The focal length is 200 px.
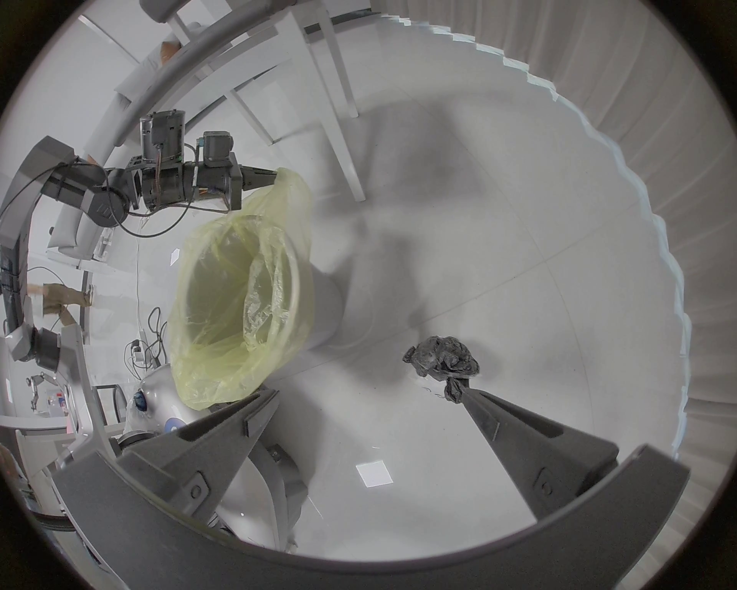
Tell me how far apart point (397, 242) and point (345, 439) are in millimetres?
472

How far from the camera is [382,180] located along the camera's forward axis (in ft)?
1.539

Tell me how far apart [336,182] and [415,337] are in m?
0.447

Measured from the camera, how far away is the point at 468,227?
40.5 centimetres

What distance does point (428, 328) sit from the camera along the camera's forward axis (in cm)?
40.1

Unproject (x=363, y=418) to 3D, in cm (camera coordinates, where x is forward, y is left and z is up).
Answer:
(40.4, 0.9, -27.6)

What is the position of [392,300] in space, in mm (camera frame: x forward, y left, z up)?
(424, -53, -10)

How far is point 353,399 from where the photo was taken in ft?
1.357

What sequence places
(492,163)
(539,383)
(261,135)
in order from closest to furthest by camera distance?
(539,383)
(492,163)
(261,135)

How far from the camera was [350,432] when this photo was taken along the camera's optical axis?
1.329 feet

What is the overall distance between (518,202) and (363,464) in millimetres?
733

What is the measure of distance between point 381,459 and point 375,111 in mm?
1008

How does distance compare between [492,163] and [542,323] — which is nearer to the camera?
[542,323]

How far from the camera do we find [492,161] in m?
0.412

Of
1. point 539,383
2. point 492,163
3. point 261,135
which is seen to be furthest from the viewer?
point 261,135

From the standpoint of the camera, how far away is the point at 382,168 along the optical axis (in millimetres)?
475

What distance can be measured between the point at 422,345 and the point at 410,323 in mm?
95

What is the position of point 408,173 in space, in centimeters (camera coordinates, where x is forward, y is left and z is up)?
(45.6, -10.6, 31.2)

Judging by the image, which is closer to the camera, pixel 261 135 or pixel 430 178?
pixel 430 178

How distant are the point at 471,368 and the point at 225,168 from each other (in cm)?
42.2

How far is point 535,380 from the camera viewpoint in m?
0.331

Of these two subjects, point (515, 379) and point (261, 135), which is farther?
point (261, 135)

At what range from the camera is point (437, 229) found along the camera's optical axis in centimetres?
42.0
